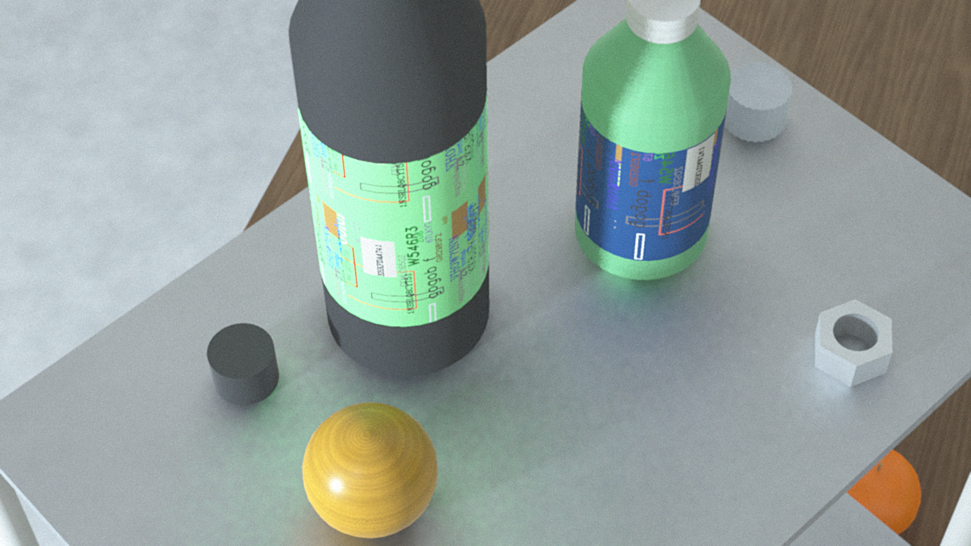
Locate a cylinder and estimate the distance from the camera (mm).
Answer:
(243, 364), 791 mm

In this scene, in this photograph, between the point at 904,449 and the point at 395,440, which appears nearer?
the point at 395,440

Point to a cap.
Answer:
(758, 101)

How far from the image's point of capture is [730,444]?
2.591 feet

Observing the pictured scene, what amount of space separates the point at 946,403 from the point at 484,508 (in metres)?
0.869

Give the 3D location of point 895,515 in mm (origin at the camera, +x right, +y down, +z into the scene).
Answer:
(325, 192, 1416)

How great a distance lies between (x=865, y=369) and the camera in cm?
80.0

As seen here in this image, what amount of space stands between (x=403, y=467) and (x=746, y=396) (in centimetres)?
17.1

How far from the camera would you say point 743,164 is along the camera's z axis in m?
0.886

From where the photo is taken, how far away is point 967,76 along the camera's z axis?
177.1 centimetres

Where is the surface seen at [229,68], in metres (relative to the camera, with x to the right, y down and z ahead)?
(-0.381, -0.304, 2.658)

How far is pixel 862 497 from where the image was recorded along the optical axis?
4.640 feet

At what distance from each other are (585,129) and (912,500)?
0.739m

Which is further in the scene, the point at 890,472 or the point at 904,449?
the point at 904,449

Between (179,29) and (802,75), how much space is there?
122.9 centimetres

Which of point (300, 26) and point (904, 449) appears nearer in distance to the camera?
point (300, 26)

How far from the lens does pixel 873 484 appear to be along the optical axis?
141.5 cm

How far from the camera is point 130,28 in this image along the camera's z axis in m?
2.709

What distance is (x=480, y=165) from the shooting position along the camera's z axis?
729 mm
